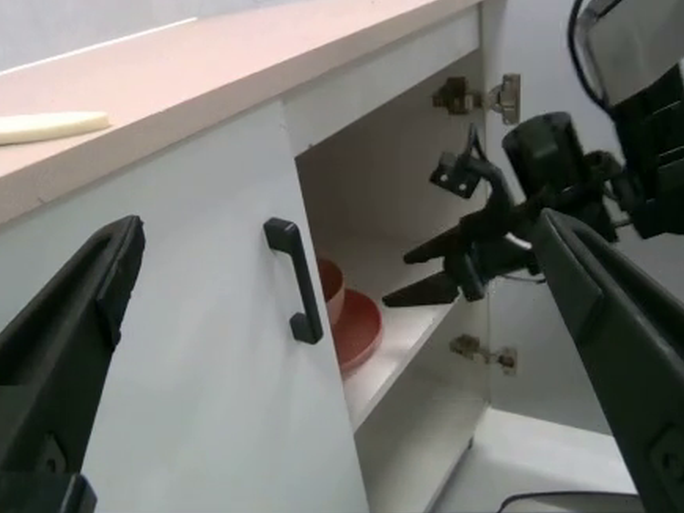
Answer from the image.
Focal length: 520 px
From the camera's viewpoint, the closer of the spot at pixel (x=475, y=62) and the spot at pixel (x=510, y=296) is the spot at pixel (x=475, y=62).
Along the camera's viewing axis, the spot at pixel (x=162, y=389) is 28.2 cm out.
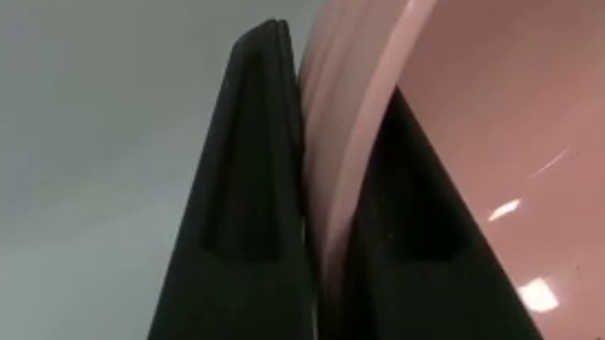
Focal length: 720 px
From the camera's viewpoint, the closer of the spot at pixel (x=62, y=135) and the spot at pixel (x=486, y=305) is the spot at pixel (x=486, y=305).
Along the camera's viewing axis, the spot at pixel (x=537, y=43) is 16.3 cm out.
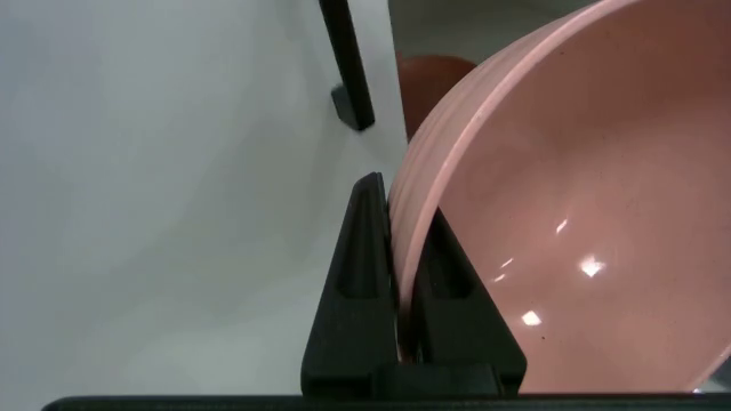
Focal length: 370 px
From the camera's viewpoint, the closer of the spot at pixel (x=500, y=292) and the spot at pixel (x=25, y=177) is the spot at pixel (x=25, y=177).
Along the camera's viewing axis, the spot at pixel (x=246, y=351) is 27.7 cm out.
